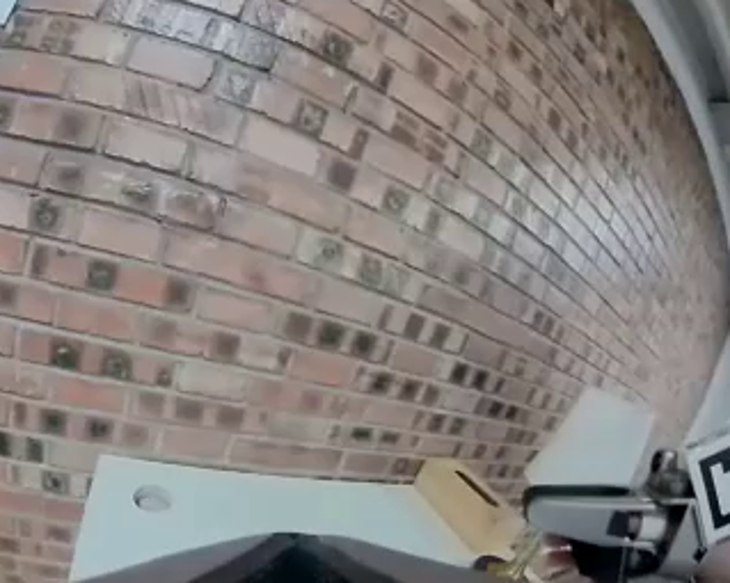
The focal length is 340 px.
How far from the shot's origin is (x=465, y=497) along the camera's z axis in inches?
24.86

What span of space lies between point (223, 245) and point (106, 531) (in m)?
0.415

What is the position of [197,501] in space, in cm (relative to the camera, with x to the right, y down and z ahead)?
(-24.0, 30.8, 40.5)

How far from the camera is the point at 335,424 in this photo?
610 millimetres

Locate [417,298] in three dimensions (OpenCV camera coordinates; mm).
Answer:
(96, 11, 648)

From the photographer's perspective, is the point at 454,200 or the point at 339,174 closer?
the point at 339,174

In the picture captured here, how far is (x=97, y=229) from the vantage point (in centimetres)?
37.5

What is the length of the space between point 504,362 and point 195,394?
68.6 cm

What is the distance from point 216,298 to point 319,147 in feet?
0.884

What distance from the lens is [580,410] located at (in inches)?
18.81

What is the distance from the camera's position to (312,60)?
0.485 meters

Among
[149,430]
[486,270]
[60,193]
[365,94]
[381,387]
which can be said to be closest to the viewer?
[60,193]

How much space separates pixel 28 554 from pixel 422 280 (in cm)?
92.9

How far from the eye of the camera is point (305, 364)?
558mm

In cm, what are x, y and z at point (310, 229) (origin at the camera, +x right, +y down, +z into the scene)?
(-8.0, -9.4, 52.5)

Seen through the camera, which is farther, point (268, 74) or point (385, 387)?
point (385, 387)

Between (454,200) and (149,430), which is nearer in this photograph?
(149,430)

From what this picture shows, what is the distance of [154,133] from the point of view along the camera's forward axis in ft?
1.302

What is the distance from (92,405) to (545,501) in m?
0.572

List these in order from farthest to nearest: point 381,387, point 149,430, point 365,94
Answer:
point 381,387 → point 365,94 → point 149,430

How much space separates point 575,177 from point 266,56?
0.740m

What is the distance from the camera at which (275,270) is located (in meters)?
0.508

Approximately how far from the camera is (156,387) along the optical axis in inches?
17.31
